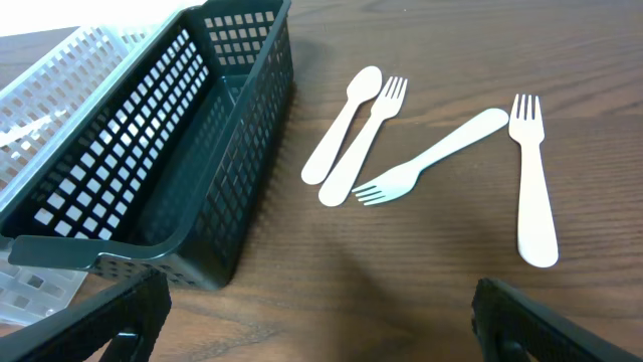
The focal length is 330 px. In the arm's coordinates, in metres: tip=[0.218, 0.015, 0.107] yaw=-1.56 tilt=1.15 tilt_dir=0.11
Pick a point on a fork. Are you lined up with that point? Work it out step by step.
Fork: pixel (336, 189)
Spot straight below the gripper: below the image
Error right in the image ≈ -0.011 m
Error up in the image ≈ 0.134 m
Image right, in the arm's axes = (cos(yaw), sin(yaw)) = (cos(-1.56), sin(-1.56)) = (0.011, -1.000)
Image up, in the arm's axes = (-sin(yaw), cos(yaw)) = (1.000, 0.011)
Move = error right × image right + error up × image up = -0.011 × (0.011, -1.000) + 0.134 × (1.000, 0.011) = (0.134, 0.012) m
Target = tip + move = (0.218, 0.015) + (0.134, 0.012) = (0.352, 0.027) m
Length of the move = √(0.134² + 0.012²) = 0.135 m
Lined up (within 0.02 m)? 0.135 ≥ 0.02, so no
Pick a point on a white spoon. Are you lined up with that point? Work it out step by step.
White spoon: pixel (365, 86)
Spot straight below the gripper: below the image
Error right in the image ≈ 0.024 m
Error up in the image ≈ 0.265 m
Image right, in the arm's axes = (cos(yaw), sin(yaw)) = (cos(-1.56), sin(-1.56)) = (0.011, -1.000)
Image up, in the arm's axes = (-sin(yaw), cos(yaw)) = (1.000, 0.011)
Move = error right × image right + error up × image up = 0.024 × (0.011, -1.000) + 0.265 × (1.000, 0.011) = (0.265, -0.021) m
Target = tip + move = (0.218, 0.015) + (0.265, -0.021) = (0.483, -0.006) m
Length of the move = √(0.265² + (-0.021)²) = 0.266 m
Lined up (within 0.02 m)? 0.266 ≥ 0.02, so no
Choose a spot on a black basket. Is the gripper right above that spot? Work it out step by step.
Black basket: pixel (137, 200)
Spot straight below the gripper: below the image
Error right in the image ≈ -0.186 m
Error up in the image ≈ 0.135 m
Image right, in the arm's axes = (cos(yaw), sin(yaw)) = (cos(-1.56), sin(-1.56)) = (0.011, -1.000)
Image up, in the arm's axes = (-sin(yaw), cos(yaw)) = (1.000, 0.011)
Move = error right × image right + error up × image up = -0.186 × (0.011, -1.000) + 0.135 × (1.000, 0.011) = (0.133, 0.187) m
Target = tip + move = (0.218, 0.015) + (0.133, 0.187) = (0.351, 0.202) m
Length of the move = √(0.133² + 0.187²) = 0.229 m
Lined up (within 0.02 m)? 0.229 ≥ 0.02, so no
